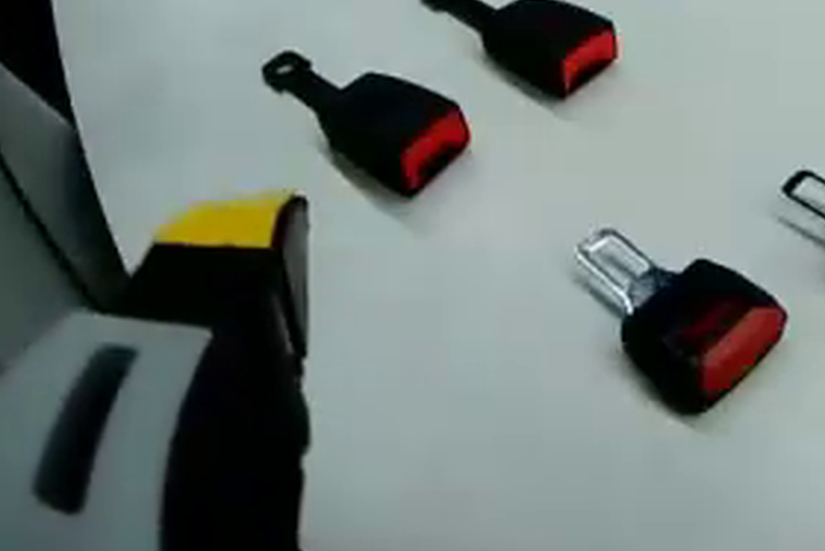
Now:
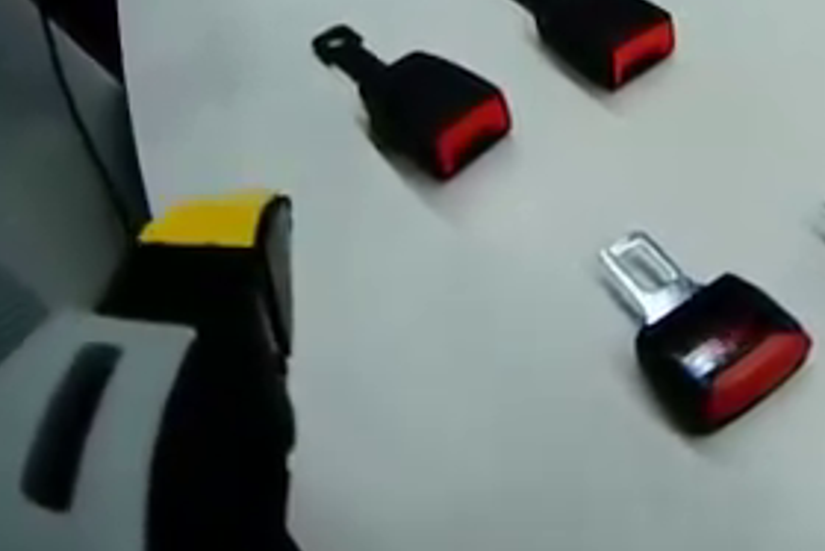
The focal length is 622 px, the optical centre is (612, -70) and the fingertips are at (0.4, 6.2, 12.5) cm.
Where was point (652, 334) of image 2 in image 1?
[635, 323]
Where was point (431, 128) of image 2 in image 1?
[393, 146]
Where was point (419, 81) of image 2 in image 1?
[375, 101]
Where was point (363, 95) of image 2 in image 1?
[320, 119]
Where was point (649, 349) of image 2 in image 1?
[635, 337]
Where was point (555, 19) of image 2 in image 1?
[499, 33]
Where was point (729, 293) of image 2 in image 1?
[703, 277]
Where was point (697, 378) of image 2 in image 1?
[687, 360]
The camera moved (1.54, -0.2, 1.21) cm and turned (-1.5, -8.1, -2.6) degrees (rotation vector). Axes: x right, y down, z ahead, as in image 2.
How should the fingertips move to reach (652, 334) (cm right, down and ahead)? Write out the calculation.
In image 1: (635, 323)
Lens distortion: too large to triangulate
Depth by eye: about 18.1 cm
Right of the camera: about 1.4 cm
Down from the camera: about 13.9 cm
Offset = (right, down, depth) - fingertips = (1.4, 13.9, 18.1) - (0.4, 6.2, 12.5) = (1.0, 7.7, 5.6) cm
Between the fingers? no
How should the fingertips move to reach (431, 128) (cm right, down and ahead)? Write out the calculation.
In image 1: (393, 146)
Lens distortion: too large to triangulate
Depth by eye: about 26.3 cm
Right of the camera: about -8.2 cm
Down from the camera: about 9.0 cm
Offset = (right, down, depth) - fingertips = (-8.2, 9.0, 26.3) - (0.4, 6.2, 12.5) = (-8.6, 2.8, 13.8) cm
Between the fingers? no
